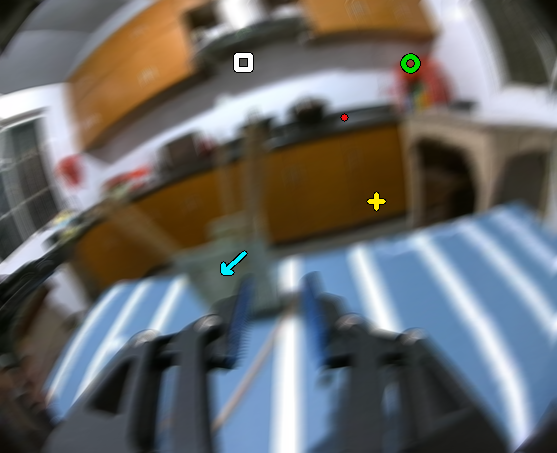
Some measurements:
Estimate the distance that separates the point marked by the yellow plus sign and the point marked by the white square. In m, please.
About 1.62m
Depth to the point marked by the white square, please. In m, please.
About 1.50m
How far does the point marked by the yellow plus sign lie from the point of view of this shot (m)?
About 1.44m
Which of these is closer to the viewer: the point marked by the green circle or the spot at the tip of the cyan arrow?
The spot at the tip of the cyan arrow
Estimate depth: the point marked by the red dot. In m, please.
About 1.67m
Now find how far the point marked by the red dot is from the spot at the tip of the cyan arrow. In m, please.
About 1.84m
